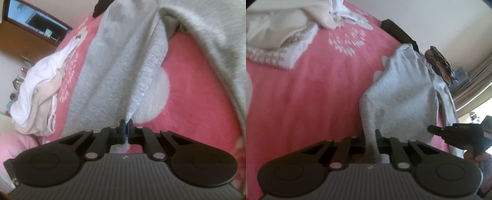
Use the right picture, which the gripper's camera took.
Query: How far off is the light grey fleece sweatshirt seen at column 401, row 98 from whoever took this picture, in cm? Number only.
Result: 24.5
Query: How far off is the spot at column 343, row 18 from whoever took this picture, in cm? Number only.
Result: 33.2
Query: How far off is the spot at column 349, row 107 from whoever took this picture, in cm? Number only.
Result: 17.5
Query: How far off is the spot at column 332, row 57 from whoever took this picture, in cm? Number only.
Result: 20.3
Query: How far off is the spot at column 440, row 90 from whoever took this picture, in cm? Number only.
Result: 46.2
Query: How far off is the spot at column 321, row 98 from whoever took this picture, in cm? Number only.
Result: 15.4
